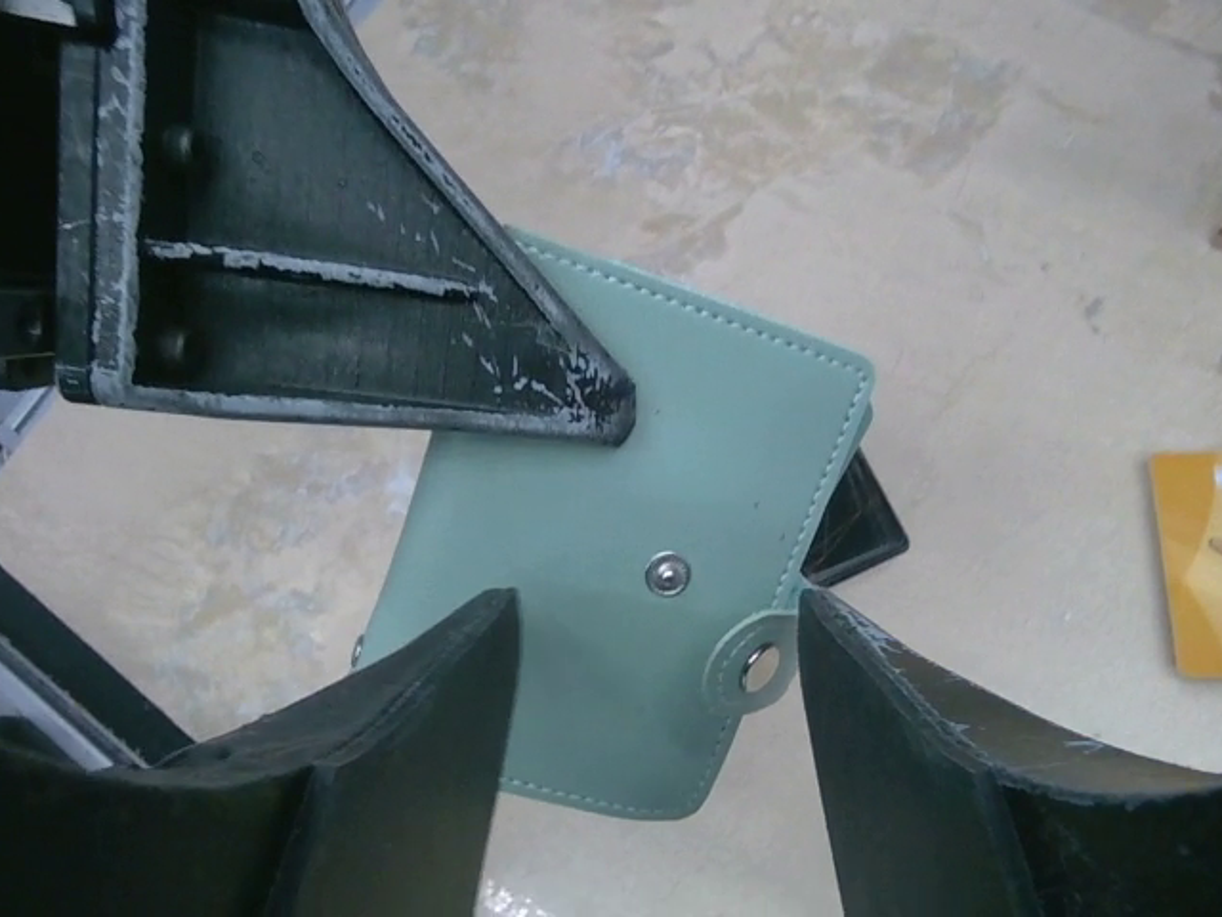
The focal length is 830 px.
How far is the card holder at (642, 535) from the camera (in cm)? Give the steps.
Real span ≈ 10.3 cm
Edge pixels: (532, 795), (701, 294)
Apparent span = √((701 - 532)² + (795 - 294)²) = 529 px
Distance = focal length × real span / apparent span = 830 × 10.3 / 529 = 16.2 cm
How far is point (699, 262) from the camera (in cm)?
41.1
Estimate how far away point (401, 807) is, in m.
0.07
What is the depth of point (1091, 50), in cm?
40.5
